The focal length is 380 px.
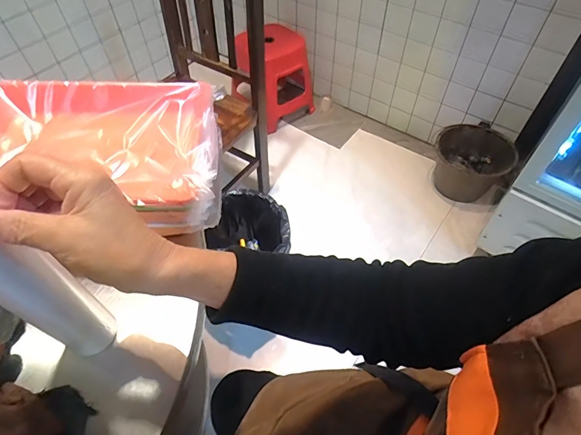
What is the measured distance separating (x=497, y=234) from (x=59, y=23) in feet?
5.566

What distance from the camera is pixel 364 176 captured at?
149.9 centimetres

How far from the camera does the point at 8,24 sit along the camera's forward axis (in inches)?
51.48

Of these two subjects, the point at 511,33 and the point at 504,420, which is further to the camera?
the point at 511,33

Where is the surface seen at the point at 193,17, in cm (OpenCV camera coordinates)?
(-27.6, -57.2, 108.8)

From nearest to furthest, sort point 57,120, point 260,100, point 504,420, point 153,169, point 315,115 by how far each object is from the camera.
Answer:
point 504,420, point 153,169, point 57,120, point 260,100, point 315,115

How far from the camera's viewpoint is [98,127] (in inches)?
20.14

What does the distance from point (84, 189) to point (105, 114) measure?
12.62 inches

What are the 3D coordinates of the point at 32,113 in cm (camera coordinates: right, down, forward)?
(-34.9, -14.1, 51.6)

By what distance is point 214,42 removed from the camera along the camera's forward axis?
109.5cm

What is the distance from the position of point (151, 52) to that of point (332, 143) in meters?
0.951

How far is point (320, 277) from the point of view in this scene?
1.122ft

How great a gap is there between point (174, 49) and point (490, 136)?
1.178 meters

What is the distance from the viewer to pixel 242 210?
45.31 inches

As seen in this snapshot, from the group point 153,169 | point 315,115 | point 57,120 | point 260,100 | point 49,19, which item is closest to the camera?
point 153,169

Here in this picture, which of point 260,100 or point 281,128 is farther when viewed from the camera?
point 281,128

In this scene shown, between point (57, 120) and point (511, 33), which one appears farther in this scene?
point (511, 33)

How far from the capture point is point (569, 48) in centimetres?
124.9

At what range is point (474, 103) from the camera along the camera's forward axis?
143.8cm

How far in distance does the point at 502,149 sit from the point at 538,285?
4.653 feet

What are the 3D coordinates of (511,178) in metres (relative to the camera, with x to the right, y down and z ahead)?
(0.911, -0.161, 1.573)

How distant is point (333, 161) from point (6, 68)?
124.7 cm

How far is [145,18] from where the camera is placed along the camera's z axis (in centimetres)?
168.3
